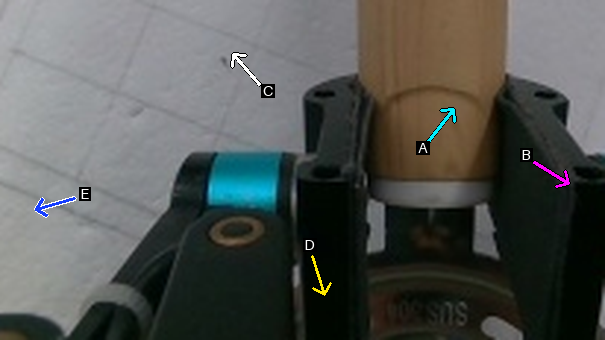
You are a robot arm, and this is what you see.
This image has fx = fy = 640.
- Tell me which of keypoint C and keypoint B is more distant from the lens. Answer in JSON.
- {"estimate": "keypoint C"}
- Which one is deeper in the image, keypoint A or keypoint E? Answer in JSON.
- {"estimate": "keypoint E"}
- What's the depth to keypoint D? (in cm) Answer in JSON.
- {"estimate_cm": 7.7}
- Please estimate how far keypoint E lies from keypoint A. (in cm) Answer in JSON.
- {"estimate_cm": 9.3}
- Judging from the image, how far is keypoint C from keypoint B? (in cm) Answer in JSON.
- {"estimate_cm": 8.4}
